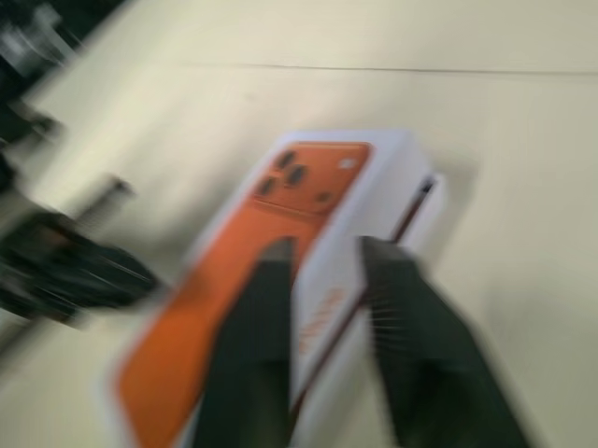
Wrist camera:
In this picture, how far from the camera is the white box at column 432, row 195 (cm)? Leave out the unit.
16.6

For the point at column 402, row 231 and the point at column 29, row 219, which is farther from the camera?
point at column 29, row 219

depth of the point at column 197, row 253 relative to the point at column 333, row 177, how much more
(in cm) Leave out the unit.
3.5

Compare the depth of the point at column 325, row 126 and the point at column 476, row 192. Which is farther?
point at column 325, row 126

From the point at column 402, row 231, how far is the white box at column 432, row 195 (cm)? Leave out the unit.
2.6

Depth of the point at column 134, row 263 from the viewer (cm)? Leave out the unit.
18.0

